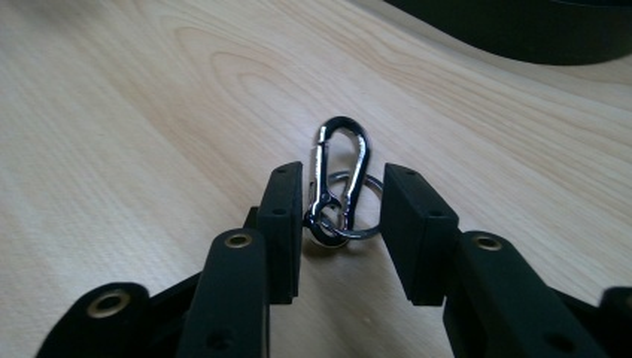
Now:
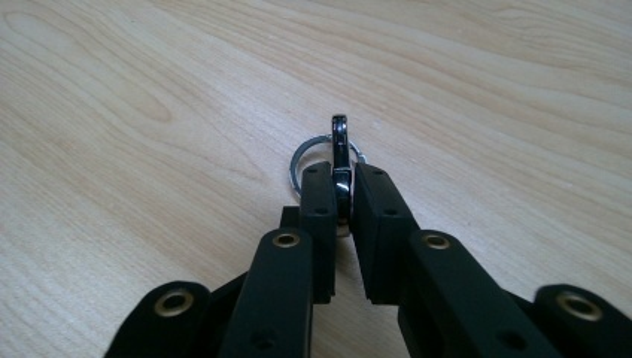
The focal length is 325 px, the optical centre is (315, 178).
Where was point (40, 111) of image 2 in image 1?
hidden
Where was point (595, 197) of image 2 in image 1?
out of view
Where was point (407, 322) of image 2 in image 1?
on the gripper
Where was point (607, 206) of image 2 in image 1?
out of view
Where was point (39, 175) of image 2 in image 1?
hidden
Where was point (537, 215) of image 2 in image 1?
out of view
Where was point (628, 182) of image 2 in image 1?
out of view
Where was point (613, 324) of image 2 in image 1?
on the gripper
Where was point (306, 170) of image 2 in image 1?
on the gripper
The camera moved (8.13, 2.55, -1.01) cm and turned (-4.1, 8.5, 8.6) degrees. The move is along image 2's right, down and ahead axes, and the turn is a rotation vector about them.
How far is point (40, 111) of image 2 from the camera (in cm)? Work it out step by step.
In image 1: hidden, so can't triangulate
Estimated depth ~ 13.2 cm
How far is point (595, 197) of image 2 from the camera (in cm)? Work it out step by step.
In image 1: out of view, so can't triangulate
Estimated depth ~ 13.1 cm
